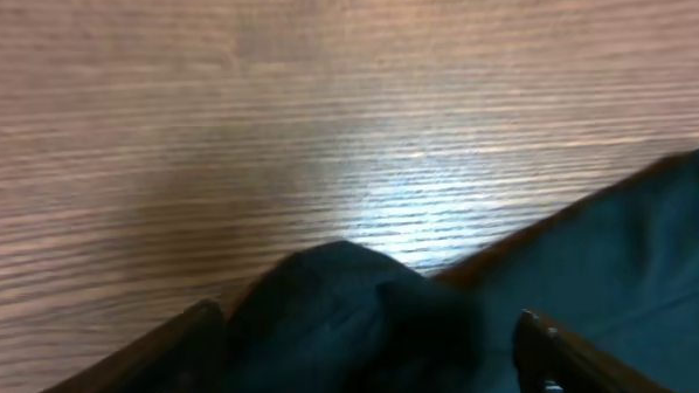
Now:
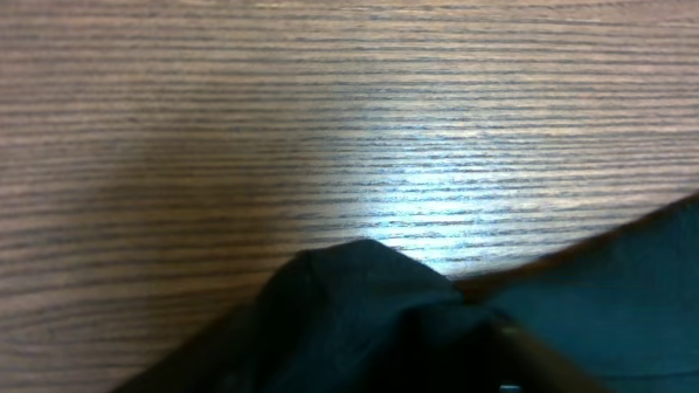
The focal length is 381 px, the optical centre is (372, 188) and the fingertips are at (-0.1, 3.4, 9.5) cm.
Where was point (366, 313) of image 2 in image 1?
[347, 294]
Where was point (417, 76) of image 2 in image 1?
[375, 114]
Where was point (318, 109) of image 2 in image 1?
[300, 142]
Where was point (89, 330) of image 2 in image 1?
[134, 313]
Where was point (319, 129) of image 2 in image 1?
[302, 157]
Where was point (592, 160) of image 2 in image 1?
[512, 171]
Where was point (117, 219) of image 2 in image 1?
[154, 231]
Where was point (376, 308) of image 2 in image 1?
[354, 290]
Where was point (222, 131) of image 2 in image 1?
[228, 162]
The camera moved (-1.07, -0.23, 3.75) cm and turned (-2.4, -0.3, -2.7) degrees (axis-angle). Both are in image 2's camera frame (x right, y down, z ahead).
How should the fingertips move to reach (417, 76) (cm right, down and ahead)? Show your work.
In image 1: (375, 114)
Lens distortion: small
With the camera's turn undone = (375, 114) rotated by (2.4, 0.3, 2.7) degrees = (381, 98)
Shift in x = 381 − 417 = -36 px
Pixels from centre = 381 − 372 = 9 px
Depth = (focal length × move right − pixels from centre × move ahead) ÷ shift = (381 × (-1.07) − 9 × 3.75) ÷ (-36) = (-407.67 − 33.75) ÷ (-36) = -441.42 ÷ (-36) = 12.3 cm
Right of the camera = (x − centre x) × depth ÷ focal length = (417 − 372) × 12.3 ÷ 381 = 1.5 cm
Down from the camera = (y − centre y) × depth ÷ focal length = (76 − 188) × 12.3 ÷ 381 = -3.6 cm
From the fingertips = (right, down, depth) − fingertips = (1.5, -3.6, 12.3) − (-0.1, 3.4, 9.5) = (1.6, -7.0, 2.8) cm
Between the fingers? no
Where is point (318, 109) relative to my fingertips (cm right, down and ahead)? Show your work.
In image 1: (300, 142)
Lens distortion: small
With the camera's turn undone = (300, 142) rotated by (2.4, 0.3, 2.7) degrees = (304, 122)
Shift in x = 304 − 318 = -14 px
Pixels from centre = 304 − 372 = -68 px
Depth = (focal length × move right − pixels from centre × move ahead) ÷ shift = (381 × (-1.07) − (-68) × 3.75) ÷ (-14) = (-407.67 − (-255)) ÷ (-14) = -152.67 ÷ (-14) = 10.9 cm
Right of the camera = (x − centre x) × depth ÷ focal length = (318 − 372) × 10.9 ÷ 381 = -1.5 cm
Down from the camera = (y − centre y) × depth ÷ focal length = (109 − 188) × 10.9 ÷ 381 = -2.3 cm
From the fingertips = (right, down, depth) − fingertips = (-1.5, -2.3, 10.9) − (-0.1, 3.4, 9.5) = (-1.4, -5.7, 1.4) cm
Between the fingers? no
